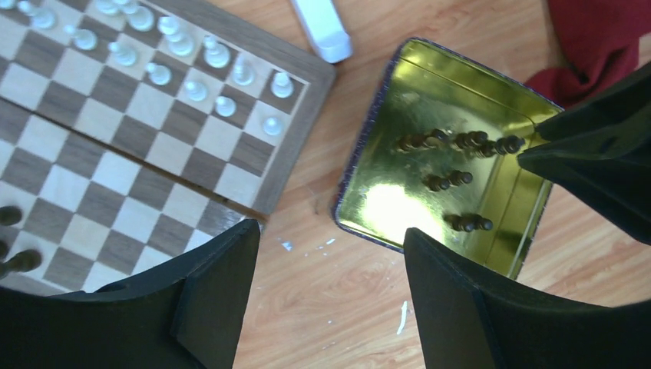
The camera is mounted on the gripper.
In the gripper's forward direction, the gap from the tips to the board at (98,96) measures 14.4 centimetres.
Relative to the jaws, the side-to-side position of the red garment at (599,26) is 24.2 centimetres to the right.
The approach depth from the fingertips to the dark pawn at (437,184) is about 12.3 centimetres.
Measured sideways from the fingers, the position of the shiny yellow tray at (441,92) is 10.5 centimetres to the right.
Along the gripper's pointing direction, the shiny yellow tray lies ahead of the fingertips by 20.0 centimetres.
